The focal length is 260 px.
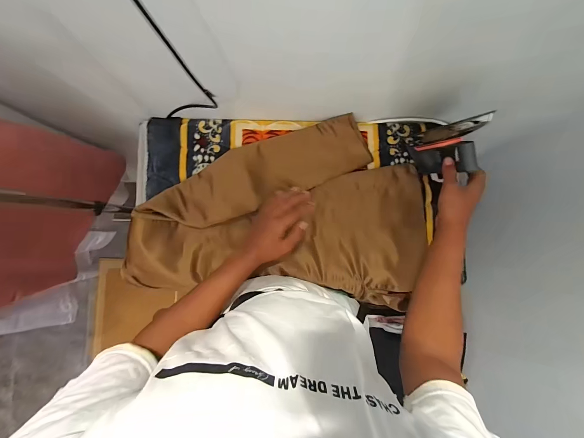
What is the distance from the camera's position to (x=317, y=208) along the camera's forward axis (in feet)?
2.101

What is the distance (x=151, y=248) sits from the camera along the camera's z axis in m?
0.581

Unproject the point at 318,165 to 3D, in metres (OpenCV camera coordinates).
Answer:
(0.065, -0.130, 0.643)

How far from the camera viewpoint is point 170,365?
0.273 meters

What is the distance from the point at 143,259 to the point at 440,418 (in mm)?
588

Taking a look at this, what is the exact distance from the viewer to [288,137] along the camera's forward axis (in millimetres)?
645

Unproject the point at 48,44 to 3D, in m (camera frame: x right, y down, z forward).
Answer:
(-0.477, -0.342, 0.515)

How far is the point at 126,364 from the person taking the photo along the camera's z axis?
1.083ft

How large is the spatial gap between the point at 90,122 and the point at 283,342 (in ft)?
2.391

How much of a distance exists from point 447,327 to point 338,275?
0.242 meters

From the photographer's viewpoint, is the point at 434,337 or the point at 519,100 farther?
the point at 519,100

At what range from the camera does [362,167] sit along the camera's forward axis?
0.651 m

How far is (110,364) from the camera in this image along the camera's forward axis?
1.061ft

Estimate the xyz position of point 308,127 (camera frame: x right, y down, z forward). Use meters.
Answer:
(0.040, -0.227, 0.651)

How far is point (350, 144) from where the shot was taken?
64.0cm

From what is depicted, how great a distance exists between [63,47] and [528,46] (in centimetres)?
96.5

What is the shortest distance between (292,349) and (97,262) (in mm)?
1685

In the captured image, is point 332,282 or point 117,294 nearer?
point 332,282

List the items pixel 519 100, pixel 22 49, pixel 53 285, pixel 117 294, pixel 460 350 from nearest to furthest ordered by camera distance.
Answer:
1. pixel 460 350
2. pixel 22 49
3. pixel 519 100
4. pixel 53 285
5. pixel 117 294

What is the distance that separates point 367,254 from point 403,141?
0.971 feet

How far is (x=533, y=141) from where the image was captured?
54.7 centimetres

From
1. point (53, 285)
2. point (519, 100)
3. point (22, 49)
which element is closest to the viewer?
point (22, 49)
